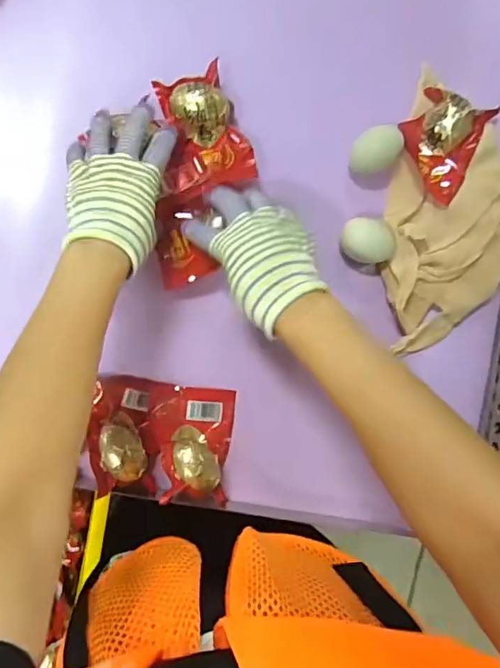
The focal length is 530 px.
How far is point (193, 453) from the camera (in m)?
0.50
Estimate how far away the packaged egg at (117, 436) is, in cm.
51.4
